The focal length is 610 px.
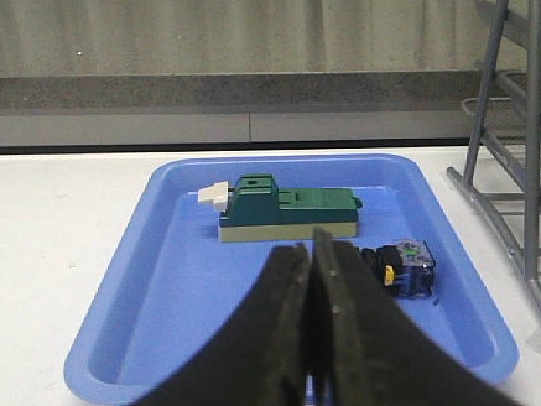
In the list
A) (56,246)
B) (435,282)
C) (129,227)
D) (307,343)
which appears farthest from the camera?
(56,246)

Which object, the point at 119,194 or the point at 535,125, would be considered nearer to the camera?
the point at 535,125

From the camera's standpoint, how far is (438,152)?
0.71m

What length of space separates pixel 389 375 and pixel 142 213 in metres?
0.48

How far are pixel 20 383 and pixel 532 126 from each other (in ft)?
1.23

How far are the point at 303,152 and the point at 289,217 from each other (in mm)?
217

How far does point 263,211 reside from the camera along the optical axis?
1.721ft

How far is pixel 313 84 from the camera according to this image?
69.9 centimetres

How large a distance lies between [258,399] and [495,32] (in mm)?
492

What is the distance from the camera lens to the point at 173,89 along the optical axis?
707mm

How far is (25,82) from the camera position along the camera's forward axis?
70.5 centimetres

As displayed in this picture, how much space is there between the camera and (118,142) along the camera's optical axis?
2.453 ft

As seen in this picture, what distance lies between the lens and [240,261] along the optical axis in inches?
20.07

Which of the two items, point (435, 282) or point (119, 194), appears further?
point (119, 194)

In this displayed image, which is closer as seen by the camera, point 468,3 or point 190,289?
point 190,289

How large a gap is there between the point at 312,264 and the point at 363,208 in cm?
47.8

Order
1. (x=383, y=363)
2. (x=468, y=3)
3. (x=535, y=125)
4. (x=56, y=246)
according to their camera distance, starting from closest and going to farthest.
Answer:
(x=383, y=363), (x=535, y=125), (x=56, y=246), (x=468, y=3)

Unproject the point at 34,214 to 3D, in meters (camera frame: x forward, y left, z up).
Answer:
(0.607, 0.226, -0.010)

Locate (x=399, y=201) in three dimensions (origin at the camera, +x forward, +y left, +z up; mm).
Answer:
(589, -126, 2)

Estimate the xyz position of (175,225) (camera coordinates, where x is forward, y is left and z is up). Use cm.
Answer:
(56.9, 8.7, -2.0)

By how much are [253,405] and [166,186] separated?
1.776ft

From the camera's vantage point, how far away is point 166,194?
1.938ft

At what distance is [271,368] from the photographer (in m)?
0.08
